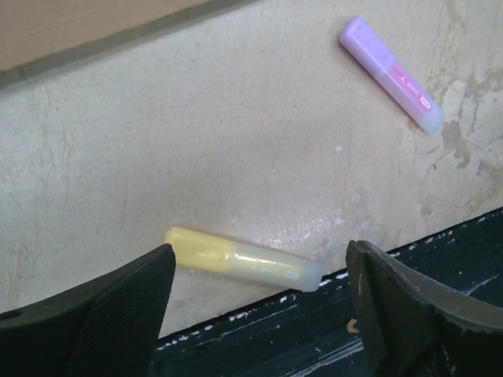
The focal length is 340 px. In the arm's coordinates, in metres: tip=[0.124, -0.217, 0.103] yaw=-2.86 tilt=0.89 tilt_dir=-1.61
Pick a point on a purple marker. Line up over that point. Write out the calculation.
Purple marker: at (361, 41)
Going straight down, the gripper lands at: (221, 223)
Gap right in the picture ≈ 0.097 m
Gap up in the picture ≈ 0.134 m
Picture right, in the arm's axes = (cos(yaw), sin(yaw)) = (cos(-2.86), sin(-2.86)) = (-0.961, -0.278)
Picture up, in the arm's axes = (-sin(yaw), cos(yaw)) = (0.278, -0.961)
Move = gap right * picture right + gap up * picture up = 0.097 * (-0.961, -0.278) + 0.134 * (0.278, -0.961) = (-0.056, -0.156) m
New position = tip + move = (0.124, -0.217) + (-0.056, -0.156) = (0.068, -0.373) m
Length of the move = sqrt((-0.056)^2 + (-0.156)^2) = 0.166 m
Already lined up (within 0.02 m)? 0.166 >= 0.02, so no
